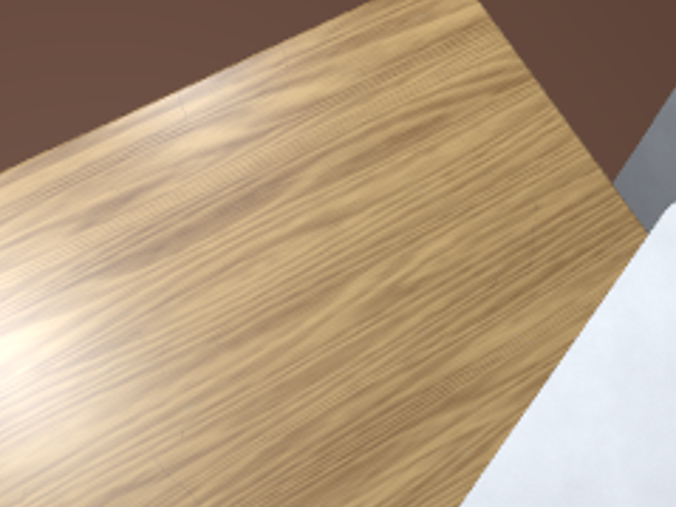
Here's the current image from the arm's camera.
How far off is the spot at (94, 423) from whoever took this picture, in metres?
0.451 metres
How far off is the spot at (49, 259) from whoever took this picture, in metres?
0.479 metres
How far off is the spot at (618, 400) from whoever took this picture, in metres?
0.464 metres
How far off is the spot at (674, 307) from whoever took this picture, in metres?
0.484 metres
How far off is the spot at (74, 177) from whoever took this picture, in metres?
0.495 metres
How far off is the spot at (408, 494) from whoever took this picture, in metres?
0.444 metres
